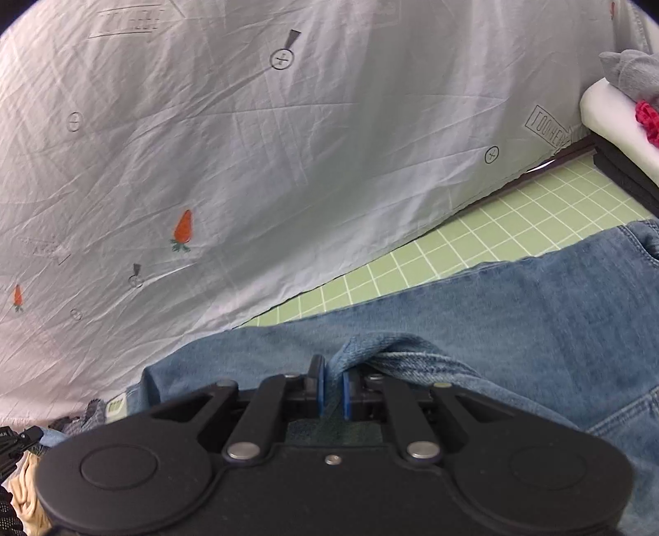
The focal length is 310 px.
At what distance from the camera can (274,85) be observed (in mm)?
292

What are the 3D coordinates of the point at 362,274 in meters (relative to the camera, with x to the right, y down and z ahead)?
(0.036, -0.015, 0.431)

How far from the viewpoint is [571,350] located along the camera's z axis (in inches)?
8.01

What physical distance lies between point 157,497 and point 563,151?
22.70 inches

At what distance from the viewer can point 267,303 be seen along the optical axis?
1.570 ft

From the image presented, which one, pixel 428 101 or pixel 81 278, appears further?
pixel 81 278

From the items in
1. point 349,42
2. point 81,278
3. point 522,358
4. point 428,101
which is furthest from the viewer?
point 81,278

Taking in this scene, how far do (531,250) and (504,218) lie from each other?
0.245 ft

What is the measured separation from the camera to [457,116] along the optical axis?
0.32m

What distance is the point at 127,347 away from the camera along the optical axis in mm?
505

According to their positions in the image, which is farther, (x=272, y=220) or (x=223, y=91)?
(x=272, y=220)

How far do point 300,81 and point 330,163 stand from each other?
0.11 m

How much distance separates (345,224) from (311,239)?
54 mm

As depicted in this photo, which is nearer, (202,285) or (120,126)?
(120,126)

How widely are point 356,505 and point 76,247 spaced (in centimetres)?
55.4

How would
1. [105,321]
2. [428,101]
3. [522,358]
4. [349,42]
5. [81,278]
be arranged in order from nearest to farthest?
1. [522,358]
2. [349,42]
3. [428,101]
4. [81,278]
5. [105,321]

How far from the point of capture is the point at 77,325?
0.45m

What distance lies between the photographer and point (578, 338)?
0.20 metres

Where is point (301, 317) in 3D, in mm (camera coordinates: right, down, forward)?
(-48, 44, 424)

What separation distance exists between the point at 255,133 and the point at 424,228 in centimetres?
26.0

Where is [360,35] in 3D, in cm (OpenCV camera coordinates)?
(2.6, -27.3, 25.3)

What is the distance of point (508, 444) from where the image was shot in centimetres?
5.2

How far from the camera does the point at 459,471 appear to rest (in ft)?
0.15
